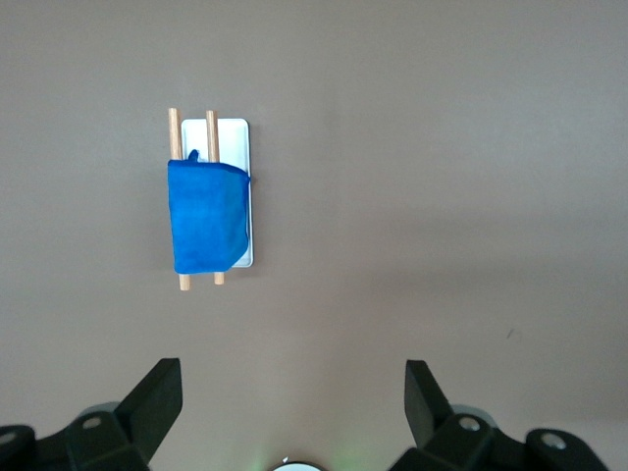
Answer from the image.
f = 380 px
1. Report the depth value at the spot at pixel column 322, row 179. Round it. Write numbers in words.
sixty-three centimetres
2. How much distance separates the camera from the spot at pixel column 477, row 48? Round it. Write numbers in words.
fifty-nine centimetres
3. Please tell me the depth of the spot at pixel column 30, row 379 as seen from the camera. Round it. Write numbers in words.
sixty-nine centimetres
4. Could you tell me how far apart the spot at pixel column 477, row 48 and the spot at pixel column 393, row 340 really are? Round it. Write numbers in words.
fifty centimetres
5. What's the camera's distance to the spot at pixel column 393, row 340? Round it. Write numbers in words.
sixty-seven centimetres
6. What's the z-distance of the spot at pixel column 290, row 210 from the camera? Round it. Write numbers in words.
sixty-three centimetres
